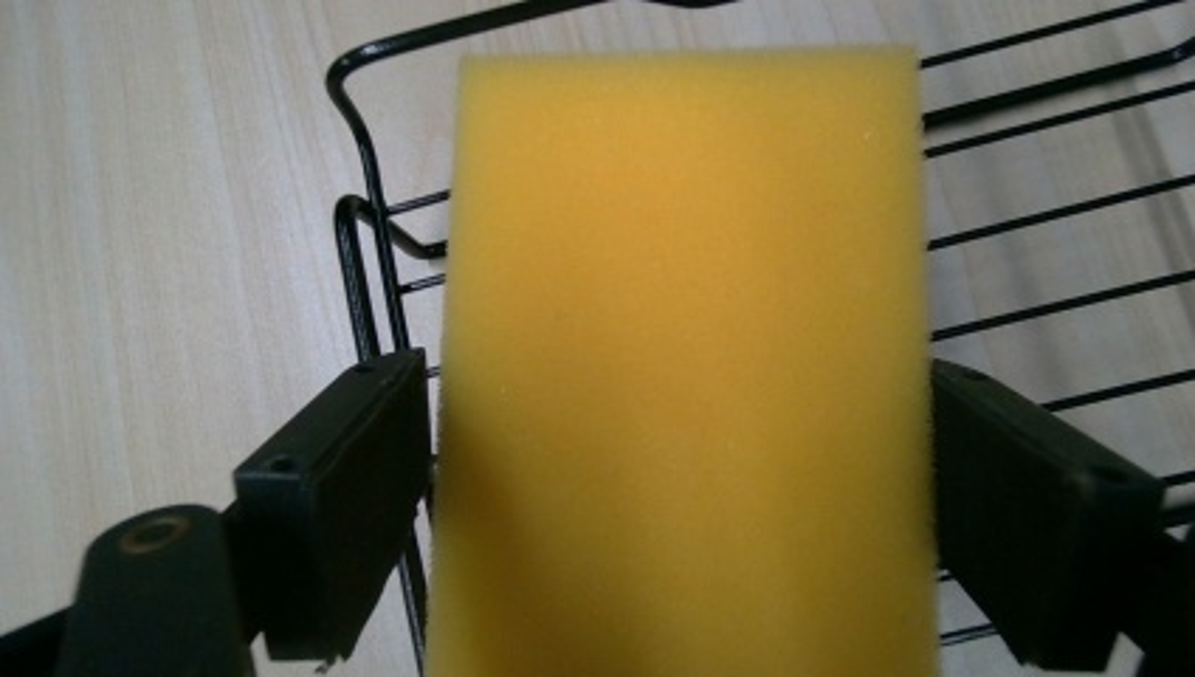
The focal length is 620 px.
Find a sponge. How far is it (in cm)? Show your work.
Pixel: (683, 354)
Edge pixels: (443, 362), (925, 362)
Span in pixels = 925 − 443 = 482 px
True span ≈ 6.0 cm
Distance from the camera = focal length × true span ÷ span in pixels = 620 × 6.0 ÷ 482 = 7.7 cm
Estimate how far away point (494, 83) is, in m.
0.081
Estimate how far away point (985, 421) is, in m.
0.071
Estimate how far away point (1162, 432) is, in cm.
14.3
